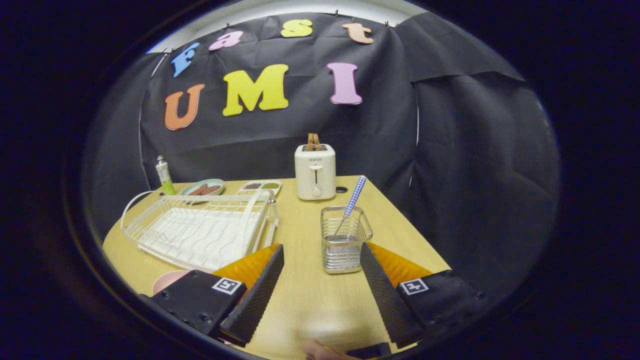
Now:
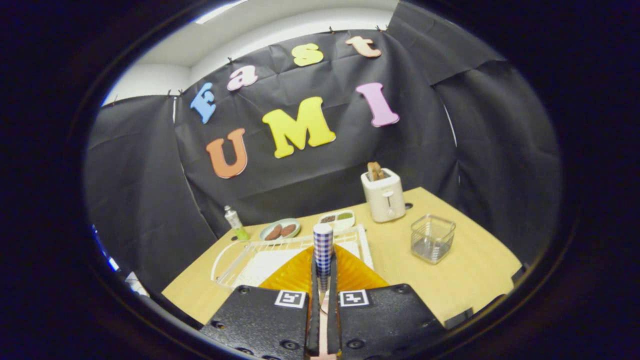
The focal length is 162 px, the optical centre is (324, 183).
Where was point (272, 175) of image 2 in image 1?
[215, 133]
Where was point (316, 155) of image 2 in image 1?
[263, 119]
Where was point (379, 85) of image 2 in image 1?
[353, 66]
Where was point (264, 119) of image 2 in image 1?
[225, 77]
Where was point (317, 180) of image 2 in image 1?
[254, 145]
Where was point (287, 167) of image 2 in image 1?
[232, 127]
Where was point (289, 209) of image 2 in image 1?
[223, 171]
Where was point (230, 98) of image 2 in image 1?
[206, 56]
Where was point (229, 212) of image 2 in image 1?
[160, 162]
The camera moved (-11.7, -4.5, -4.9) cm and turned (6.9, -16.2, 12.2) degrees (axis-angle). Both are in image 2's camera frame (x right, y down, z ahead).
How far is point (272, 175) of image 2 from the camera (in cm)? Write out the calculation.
Match in image 1: (215, 133)
Lens distortion: too large to triangulate
Estimated depth: about 86.2 cm
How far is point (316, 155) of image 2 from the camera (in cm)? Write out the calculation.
Match in image 1: (263, 119)
Lens distortion: too large to triangulate
Estimated depth: about 84.5 cm
